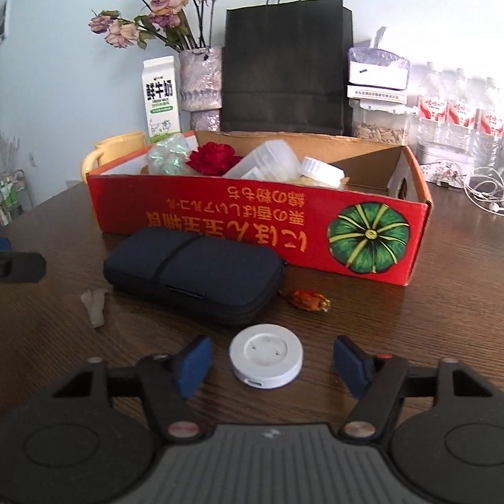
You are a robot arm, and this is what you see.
Operator: If this photo were rotated 90 degrees counterclockwise, would the rose at (121, 36) end up above or below the white round disc?
Robot: Below.
Operator: If the camera pans left, does the rose at (121, 36) leave the frame later or earlier than whatever is at the centre right now?
Robot: Later.
Operator: Towing the white round disc and the rose at (121, 36) away from the lens together, is the rose at (121, 36) the trailing one?
Robot: No.
Operator: Comparing closeness to the camera, which of these claims is a mistake: the rose at (121, 36) is nearer or the white round disc is nearer?
Robot: The rose is nearer.
Operator: To move the red cardboard box at (363, 231) off the picture by the shortest route, should it be slid left or right?
Robot: Right.
